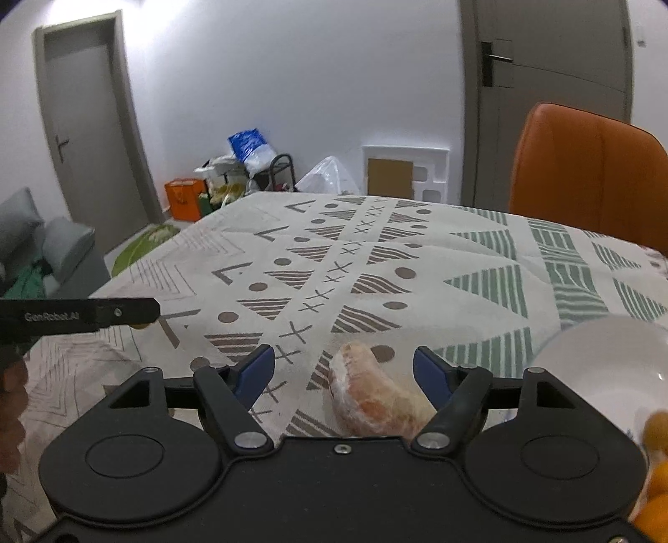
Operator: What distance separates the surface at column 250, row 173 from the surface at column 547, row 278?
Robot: My estimate is 1.74m.
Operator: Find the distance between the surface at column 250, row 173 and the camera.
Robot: About 1.71m.
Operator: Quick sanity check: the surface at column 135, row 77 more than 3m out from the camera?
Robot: nope
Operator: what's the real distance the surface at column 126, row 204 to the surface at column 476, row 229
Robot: Somewhere around 2.78m.
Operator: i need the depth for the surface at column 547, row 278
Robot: 0.25m from the camera.
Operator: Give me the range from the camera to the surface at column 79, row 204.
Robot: The depth is 1.70m.
